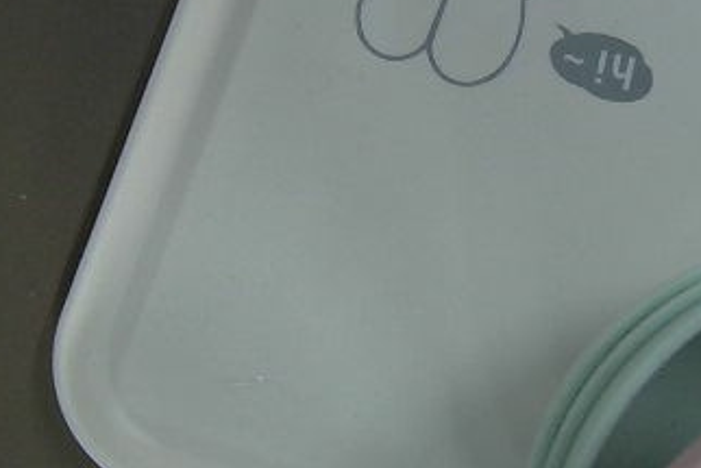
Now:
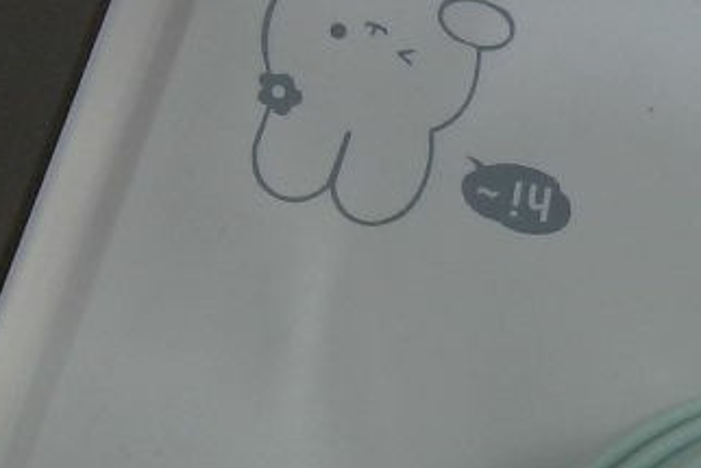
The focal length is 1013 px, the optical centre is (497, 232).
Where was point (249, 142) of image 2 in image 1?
[353, 2]
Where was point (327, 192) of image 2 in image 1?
[424, 53]
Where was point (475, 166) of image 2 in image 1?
[563, 34]
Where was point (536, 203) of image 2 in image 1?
[620, 72]
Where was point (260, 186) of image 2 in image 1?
[362, 44]
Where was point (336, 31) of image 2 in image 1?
out of view
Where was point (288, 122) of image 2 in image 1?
out of view
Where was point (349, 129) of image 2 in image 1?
out of view
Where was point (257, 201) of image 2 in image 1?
[360, 58]
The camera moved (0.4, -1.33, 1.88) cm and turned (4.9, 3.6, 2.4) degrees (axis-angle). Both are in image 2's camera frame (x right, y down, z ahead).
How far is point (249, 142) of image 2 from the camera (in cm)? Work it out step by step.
Same point in image 1: (353, 2)
Lens distortion: small
Without the rotation = (353, 2) rotated by (-4.9, -3.6, -2.4) degrees = (282, 97)
Parallax in y = 97 − 142 = -45 px
Pixels from centre = 97 − 232 = -135 px
Depth = (focal length × move down − pixels from centre × move ahead) ÷ parallax = (1013 × (-1.33) − (-135) × 1.88) ÷ (-45) = (-1347.29 − (-253.8)) ÷ (-45) = -1093.49 ÷ (-45) = 24.3 cm
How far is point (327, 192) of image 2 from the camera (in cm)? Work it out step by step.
Same point in image 1: (424, 53)
Lens distortion: small
Without the rotation = (424, 53) rotated by (-4.9, -3.6, -2.4) degrees = (355, 145)
Parallax in y = 145 − 192 = -47 px
Pixels from centre = 145 − 232 = -87 px
Depth = (focal length × move down − pixels from centre × move ahead) ÷ parallax = (1013 × (-1.33) − (-87) × 1.88) ÷ (-47) = (-1347.29 − (-163.56)) ÷ (-47) = -1183.73 ÷ (-47) = 25.2 cm
